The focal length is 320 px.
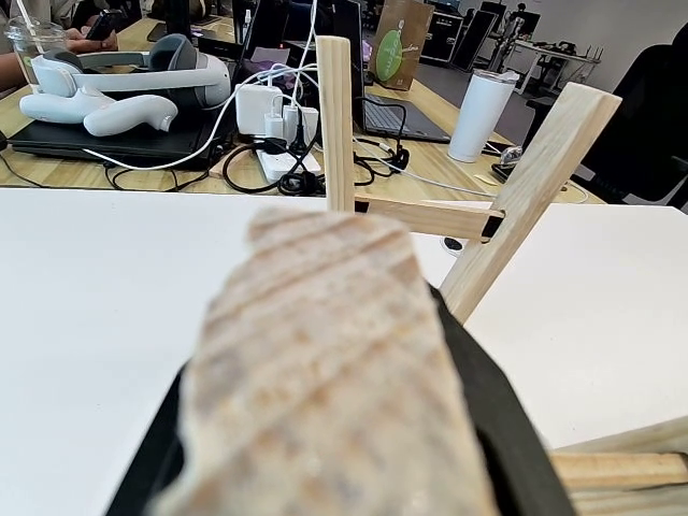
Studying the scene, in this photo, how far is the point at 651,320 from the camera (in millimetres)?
411

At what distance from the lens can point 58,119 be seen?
0.48 metres

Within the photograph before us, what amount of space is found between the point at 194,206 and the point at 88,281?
0.15 metres

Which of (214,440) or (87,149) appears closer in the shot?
(214,440)

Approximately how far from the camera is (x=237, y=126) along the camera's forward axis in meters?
0.59

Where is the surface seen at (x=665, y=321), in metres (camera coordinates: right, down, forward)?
(0.414, 0.071, 0.415)

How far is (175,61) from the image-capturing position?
546 millimetres

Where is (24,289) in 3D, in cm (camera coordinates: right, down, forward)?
(-27.9, 2.0, 28.5)

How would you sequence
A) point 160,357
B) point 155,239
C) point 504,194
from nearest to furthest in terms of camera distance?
1. point 504,194
2. point 160,357
3. point 155,239

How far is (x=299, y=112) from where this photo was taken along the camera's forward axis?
53.6 centimetres

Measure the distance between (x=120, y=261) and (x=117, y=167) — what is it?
0.22m

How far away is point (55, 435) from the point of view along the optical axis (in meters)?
0.21

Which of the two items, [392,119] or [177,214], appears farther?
[392,119]

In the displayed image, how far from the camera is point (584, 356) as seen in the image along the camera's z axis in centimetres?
34.6

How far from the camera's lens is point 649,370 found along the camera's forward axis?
1.135ft

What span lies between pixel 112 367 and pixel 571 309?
1.577ft

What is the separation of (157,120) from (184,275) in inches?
12.81
